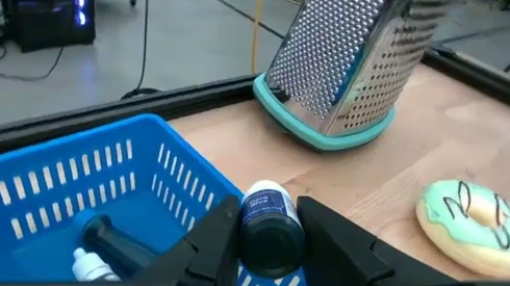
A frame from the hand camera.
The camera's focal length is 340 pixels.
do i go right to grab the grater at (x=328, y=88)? Yep
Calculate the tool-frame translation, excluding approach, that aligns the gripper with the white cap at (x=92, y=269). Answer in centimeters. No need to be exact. Left 8 centimeters and down 6 centimeters
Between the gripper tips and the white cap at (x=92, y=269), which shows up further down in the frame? The white cap at (x=92, y=269)
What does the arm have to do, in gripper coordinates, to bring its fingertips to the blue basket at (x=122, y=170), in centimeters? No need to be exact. Left 8 centimeters, down 3 centimeters and forward 10 centimeters
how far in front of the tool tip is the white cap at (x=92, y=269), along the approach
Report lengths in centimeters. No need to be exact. 4 centimeters
